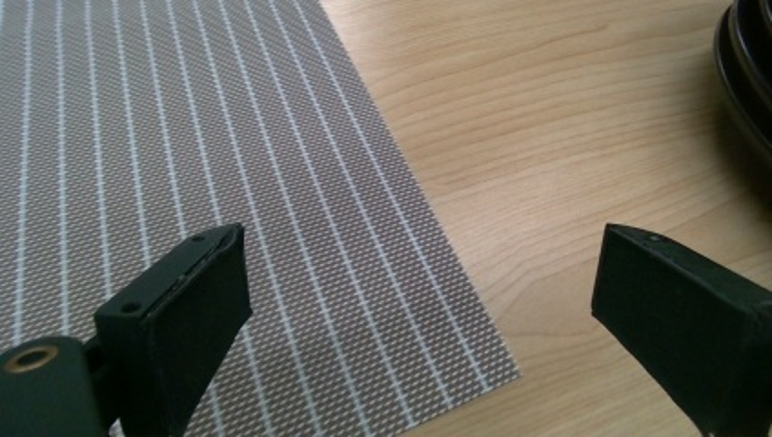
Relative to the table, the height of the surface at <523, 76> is 0.0 cm.
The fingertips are 2.9 cm off the table.
